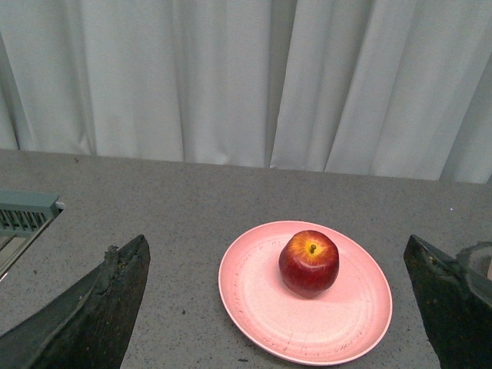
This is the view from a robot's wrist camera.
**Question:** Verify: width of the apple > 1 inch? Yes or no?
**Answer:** yes

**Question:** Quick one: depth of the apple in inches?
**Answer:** Depth: 14.9 inches.

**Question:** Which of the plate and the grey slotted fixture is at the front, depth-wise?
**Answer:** The plate is closer to the camera.

